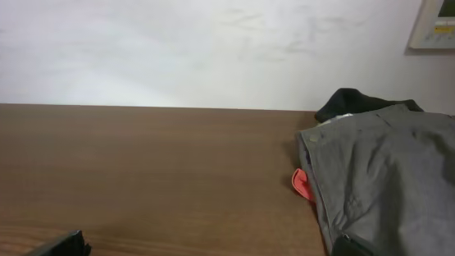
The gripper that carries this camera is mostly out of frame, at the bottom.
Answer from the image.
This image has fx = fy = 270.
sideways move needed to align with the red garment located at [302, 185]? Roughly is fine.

Right 13 cm

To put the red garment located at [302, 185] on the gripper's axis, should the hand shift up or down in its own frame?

Down

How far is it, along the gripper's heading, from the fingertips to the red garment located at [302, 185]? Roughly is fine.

24 cm

